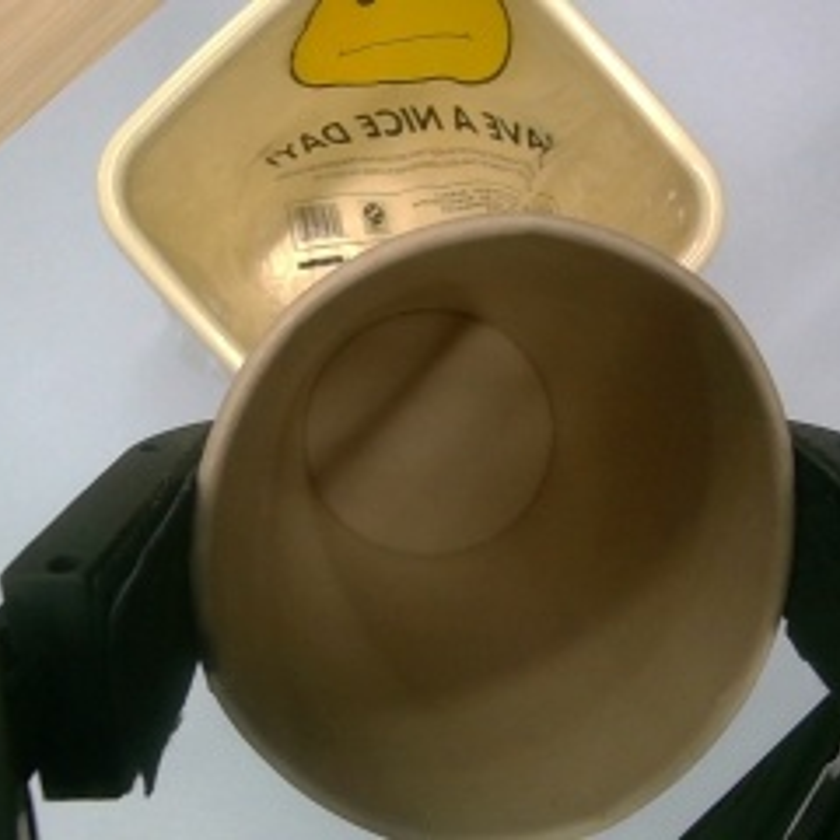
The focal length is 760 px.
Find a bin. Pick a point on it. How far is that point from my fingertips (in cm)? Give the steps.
Where the fingertips would meet: at (485, 470), depth ≈ 11.4 cm
Bin: at (204, 194), depth ≈ 30.0 cm
Forward = object depth − fingertip depth = 30.0 − 11.4 = 18.6 cm
Right of the fingertips ≈ -9.5 cm
Down from the fingertips ≈ -9.7 cm
Straight-line distance = √(forward² + right² + down²) = √(18.6² + (-9.5)² + (-9.7)²) = 23.0 cm
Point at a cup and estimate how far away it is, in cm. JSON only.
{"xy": [491, 526], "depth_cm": 15.8}
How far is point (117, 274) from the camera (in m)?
0.370
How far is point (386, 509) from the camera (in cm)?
15.6
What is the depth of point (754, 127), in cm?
39.3
